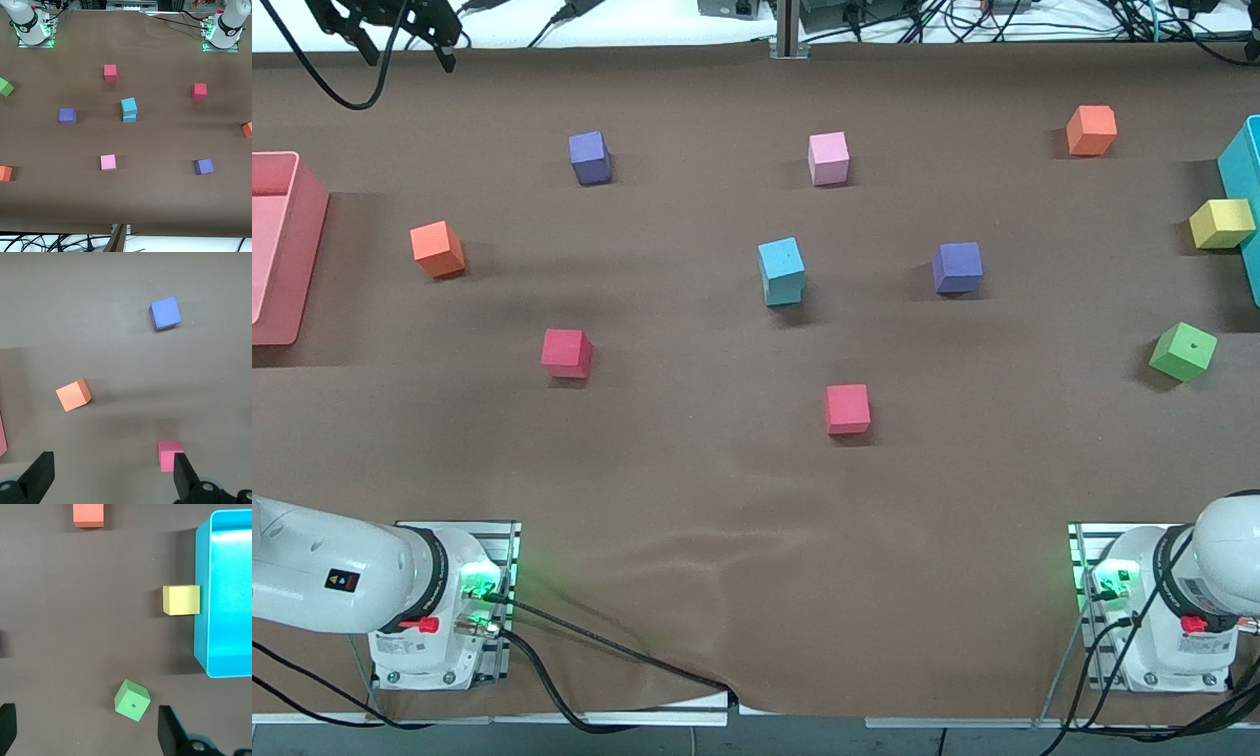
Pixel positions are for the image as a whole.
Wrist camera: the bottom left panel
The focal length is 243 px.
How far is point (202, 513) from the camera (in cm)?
52.7
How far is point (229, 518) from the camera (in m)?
0.466
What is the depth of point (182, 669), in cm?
59.2
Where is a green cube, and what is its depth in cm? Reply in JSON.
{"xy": [132, 700], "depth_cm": 54.2}
